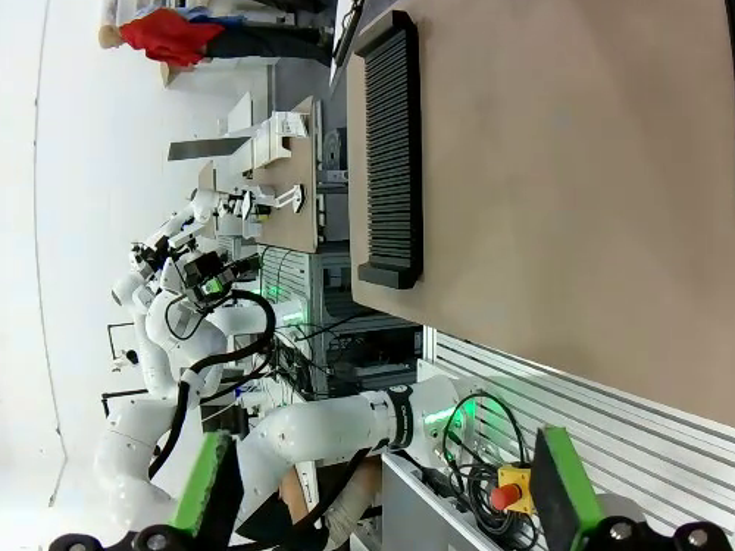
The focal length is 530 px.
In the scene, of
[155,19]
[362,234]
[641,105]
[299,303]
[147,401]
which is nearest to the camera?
[641,105]

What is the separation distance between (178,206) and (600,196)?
4.732 metres

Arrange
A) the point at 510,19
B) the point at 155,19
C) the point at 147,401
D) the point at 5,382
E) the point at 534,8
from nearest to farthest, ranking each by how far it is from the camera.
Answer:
1. the point at 534,8
2. the point at 510,19
3. the point at 147,401
4. the point at 155,19
5. the point at 5,382

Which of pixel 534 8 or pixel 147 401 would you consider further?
pixel 147 401

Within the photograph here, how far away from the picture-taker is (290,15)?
4194mm

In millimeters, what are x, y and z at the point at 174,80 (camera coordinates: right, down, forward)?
(-1814, -1848, 4524)

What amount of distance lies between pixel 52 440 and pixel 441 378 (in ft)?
16.310

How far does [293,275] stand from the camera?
88.98 inches

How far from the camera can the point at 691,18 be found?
381 mm

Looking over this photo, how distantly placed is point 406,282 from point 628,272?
437 mm

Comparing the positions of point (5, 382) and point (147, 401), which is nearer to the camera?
point (147, 401)

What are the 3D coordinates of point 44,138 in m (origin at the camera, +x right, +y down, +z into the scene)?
(-2.907, -1.253, 4.052)

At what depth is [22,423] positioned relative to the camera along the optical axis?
14.218ft

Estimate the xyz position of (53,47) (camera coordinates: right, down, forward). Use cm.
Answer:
(-287.4, -211.3, 394.5)

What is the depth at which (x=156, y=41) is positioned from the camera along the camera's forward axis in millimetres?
2887

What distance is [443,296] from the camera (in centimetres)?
83.7

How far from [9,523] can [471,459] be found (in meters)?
4.203

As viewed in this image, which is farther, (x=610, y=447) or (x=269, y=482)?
(x=269, y=482)

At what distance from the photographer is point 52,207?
418.7cm

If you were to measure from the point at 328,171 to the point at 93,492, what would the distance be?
3792 mm

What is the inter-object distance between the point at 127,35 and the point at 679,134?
328.7cm

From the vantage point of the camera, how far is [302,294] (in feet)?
7.045

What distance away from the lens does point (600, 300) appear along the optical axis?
1.744ft
